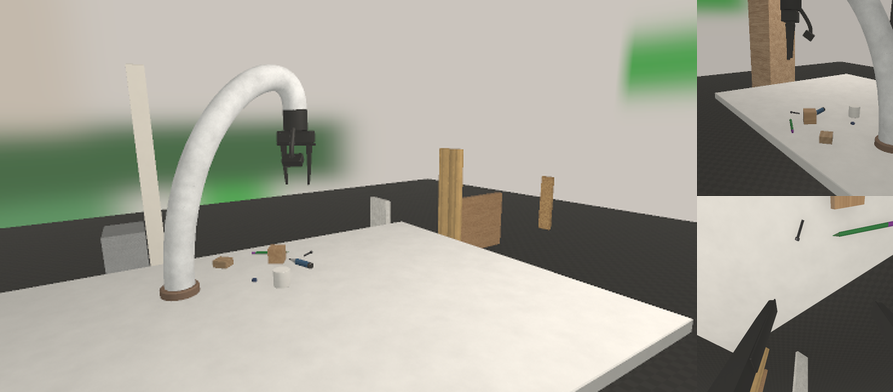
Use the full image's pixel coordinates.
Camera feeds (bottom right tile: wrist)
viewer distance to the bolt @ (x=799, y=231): 25.5 cm
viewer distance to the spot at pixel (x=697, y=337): 160.4 cm
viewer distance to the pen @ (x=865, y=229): 23.8 cm
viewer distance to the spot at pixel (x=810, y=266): 30.1 cm
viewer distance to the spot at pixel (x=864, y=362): 168.7 cm
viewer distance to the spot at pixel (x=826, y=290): 33.4 cm
